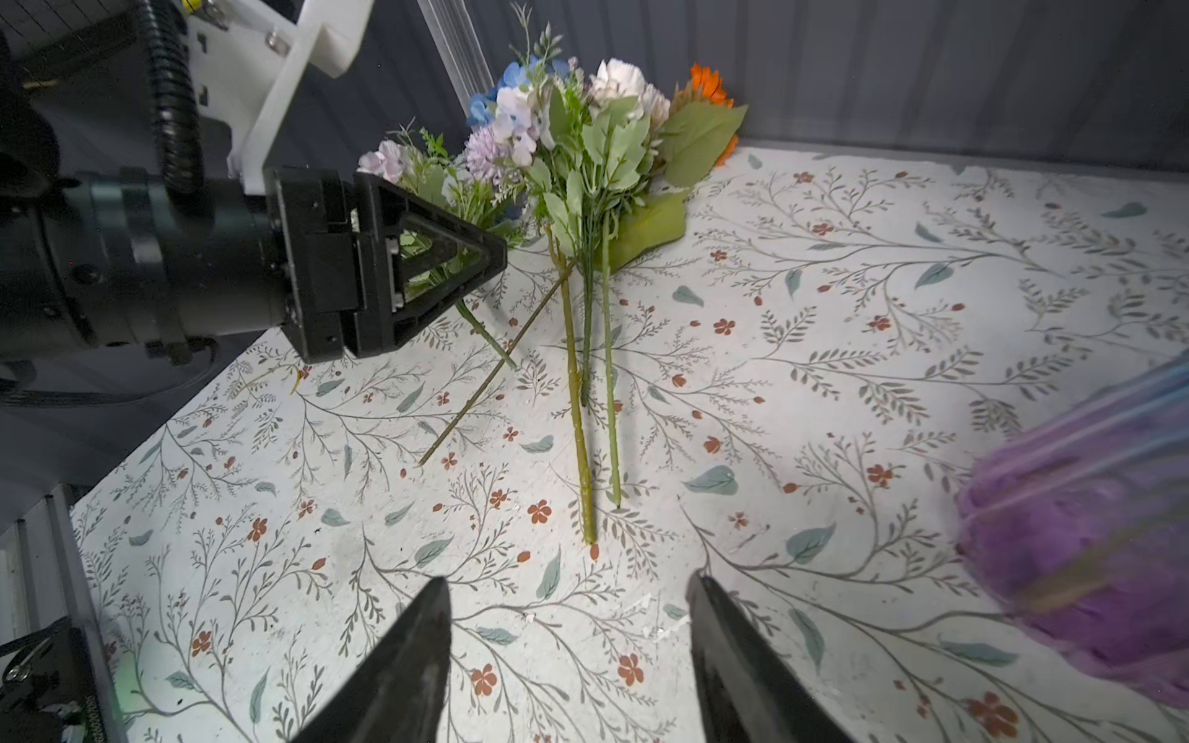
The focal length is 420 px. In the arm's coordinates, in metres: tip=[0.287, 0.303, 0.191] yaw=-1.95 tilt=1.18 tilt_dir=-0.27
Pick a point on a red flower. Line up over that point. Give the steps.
Red flower: at (629, 664)
Spot straight below the gripper: (653, 680)
Error right in the picture: about -0.012 m
Error up in the picture: about 0.007 m
Picture right, in the arm's axes = (cos(yaw), sin(yaw)) = (cos(-1.95), sin(-1.95)) = (-0.370, -0.929)
Picture up, in the arm's axes = (-sin(yaw), cos(yaw)) = (0.929, -0.370)
Move = error right * picture right + error up * picture up = -0.012 * (-0.370, -0.929) + 0.007 * (0.929, -0.370) = (0.011, 0.009) m
New position = tip + move = (0.287, 0.303) + (0.011, 0.009) = (0.298, 0.312) m
Distance to move = sqrt(0.011^2 + 0.009^2) = 0.014 m
Lined up to begin with (within 0.02 m)? 0.014 < 0.02, so yes
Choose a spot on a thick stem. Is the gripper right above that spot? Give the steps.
Thick stem: at (617, 488)
Spot straight below the gripper: (653, 680)
Error right in the picture: about -0.008 m
Error up in the picture: about 0.094 m
Picture right, in the arm's axes = (cos(yaw), sin(yaw)) = (cos(-1.95), sin(-1.95)) = (-0.370, -0.929)
Picture up, in the arm's axes = (-sin(yaw), cos(yaw)) = (0.929, -0.370)
Move = error right * picture right + error up * picture up = -0.008 * (-0.370, -0.929) + 0.094 * (0.929, -0.370) = (0.090, -0.027) m
New position = tip + move = (0.287, 0.303) + (0.090, -0.027) = (0.377, 0.276) m
Distance to move = sqrt(0.090^2 + (-0.027)^2) = 0.094 m
Lined up (within 0.02 m)? 0.094 >= 0.02, so no
